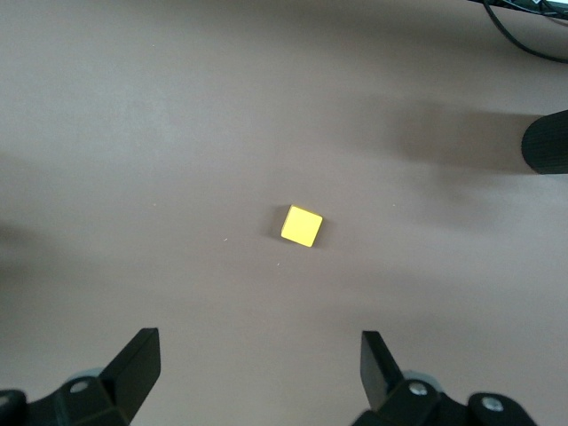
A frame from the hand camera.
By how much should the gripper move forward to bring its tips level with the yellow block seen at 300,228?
36.3 cm
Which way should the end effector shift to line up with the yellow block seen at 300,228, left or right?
Right
